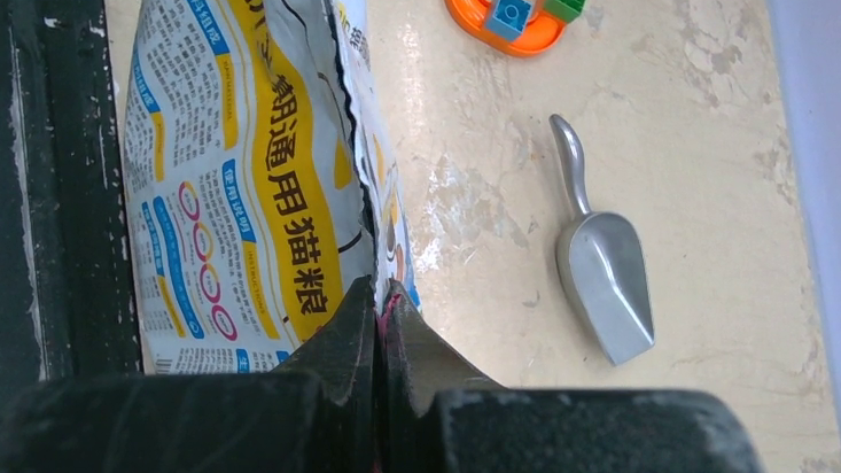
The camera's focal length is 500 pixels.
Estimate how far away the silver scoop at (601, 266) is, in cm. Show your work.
Physical size ~ 22.2 cm
Edge pixels: (569, 125), (623, 361)
Size in pixels = sqrt((623 - 569)**2 + (361 - 125)**2) = 242 px
Distance = focal length * physical size / size in pixels = 500 * 22.2 / 242 = 45.9 cm
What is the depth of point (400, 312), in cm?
11.3
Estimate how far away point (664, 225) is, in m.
0.513
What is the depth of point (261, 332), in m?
0.200
